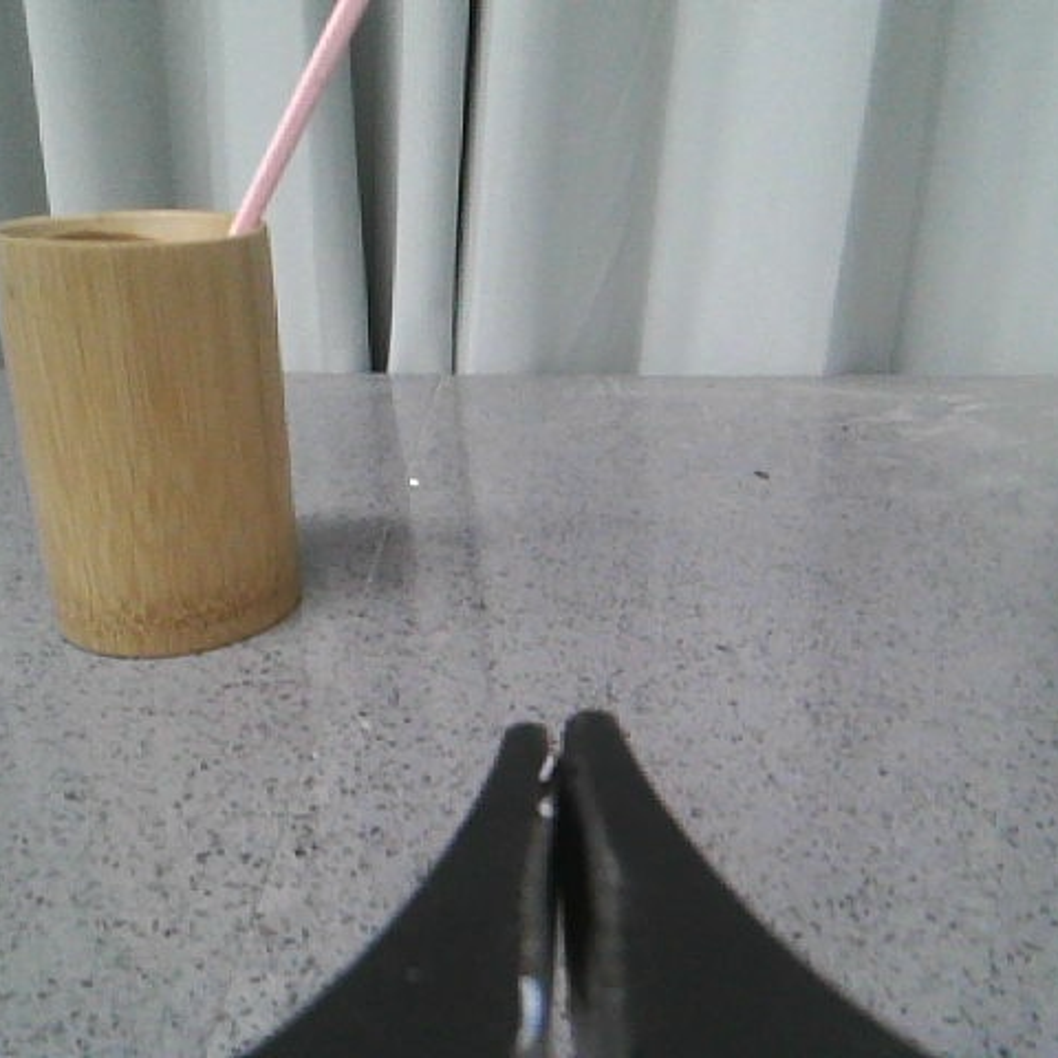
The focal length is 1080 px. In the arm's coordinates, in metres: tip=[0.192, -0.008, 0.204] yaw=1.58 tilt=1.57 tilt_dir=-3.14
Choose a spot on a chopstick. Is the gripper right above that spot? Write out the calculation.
Chopstick: pixel (300, 102)
Spot straight below the gripper: below the image
Offset right in the image ≈ -0.078 m
Offset up in the image ≈ 0.256 m
Image right, in the arm's axes = (cos(yaw), sin(yaw)) = (cos(1.58), sin(1.58)) = (-0.009, 1.000)
Image up, in the arm's axes = (-sin(yaw), cos(yaw)) = (-1.000, -0.009)
Move = offset right × image right + offset up × image up = -0.078 × (-0.009, 1.000) + 0.256 × (-1.000, -0.009) = (-0.255, -0.080) m
New position = tip + move = (0.192, -0.008) + (-0.255, -0.080) = (-0.063, -0.088) m
Distance to move = √((-0.255)² + (-0.080)²) = 0.267 m
Lined up (within 0.02 m)? 0.267 ≥ 0.02, so no
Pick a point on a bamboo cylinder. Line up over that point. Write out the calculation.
Bamboo cylinder: pixel (144, 428)
Spot straight below the gripper: below the image
Offset right in the image ≈ -0.122 m
Offset up in the image ≈ 0.202 m
Image right, in the arm's axes = (cos(yaw), sin(yaw)) = (cos(1.58), sin(1.58)) = (-0.009, 1.000)
Image up, in the arm's axes = (-sin(yaw), cos(yaw)) = (-1.000, -0.009)
Move = offset right × image right + offset up × image up = -0.122 × (-0.009, 1.000) + 0.202 × (-1.000, -0.009) = (-0.201, -0.124) m
New position = tip + move = (0.192, -0.008) + (-0.201, -0.124) = (-0.009, -0.132) m
Distance to move = √((-0.201)² + (-0.124)²) = 0.236 m
Lined up before moving (within 0.02 m)? 0.236 ≥ 0.02, so no
